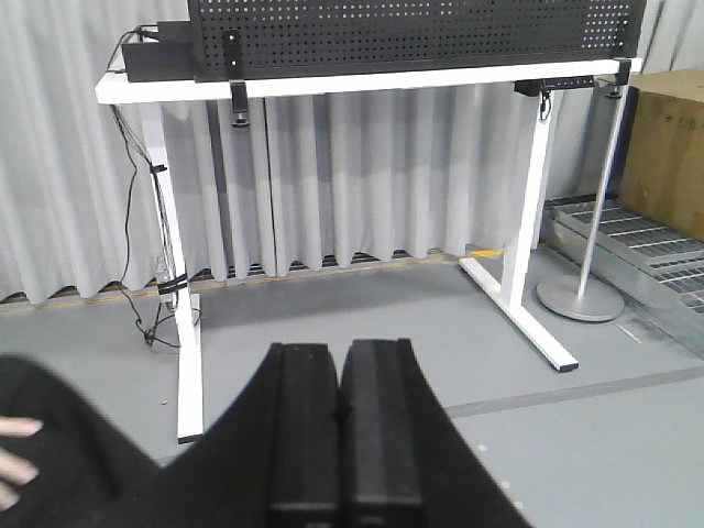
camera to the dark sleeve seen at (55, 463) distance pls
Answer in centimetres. about 44.4 centimetres
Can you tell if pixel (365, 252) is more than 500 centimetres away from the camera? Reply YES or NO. NO
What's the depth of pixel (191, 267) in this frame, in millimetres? about 1970 millimetres
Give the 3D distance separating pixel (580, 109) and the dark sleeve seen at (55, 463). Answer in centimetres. about 226.1 centimetres
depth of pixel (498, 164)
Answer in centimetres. about 206.6 centimetres
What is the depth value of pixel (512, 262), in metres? about 1.759 metres
